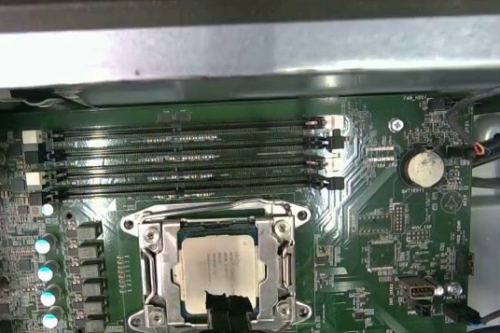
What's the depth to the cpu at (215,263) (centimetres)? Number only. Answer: 19.8
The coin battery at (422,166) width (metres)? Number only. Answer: 0.022
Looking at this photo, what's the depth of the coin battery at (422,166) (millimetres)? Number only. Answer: 197
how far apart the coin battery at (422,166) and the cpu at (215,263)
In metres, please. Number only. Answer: 0.122
